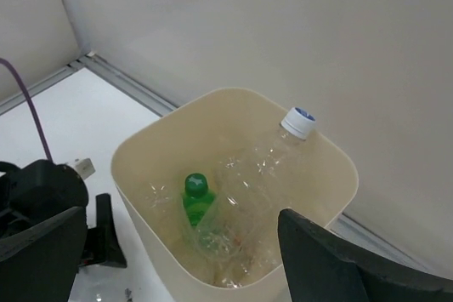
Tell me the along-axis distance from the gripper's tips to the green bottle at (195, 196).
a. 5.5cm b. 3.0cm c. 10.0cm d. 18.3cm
d
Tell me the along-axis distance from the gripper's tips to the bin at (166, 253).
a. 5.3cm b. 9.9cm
a
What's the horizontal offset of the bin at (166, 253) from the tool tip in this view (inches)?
left 0.7in
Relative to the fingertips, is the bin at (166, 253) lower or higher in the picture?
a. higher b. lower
b
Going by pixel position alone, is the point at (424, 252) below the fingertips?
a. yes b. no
a
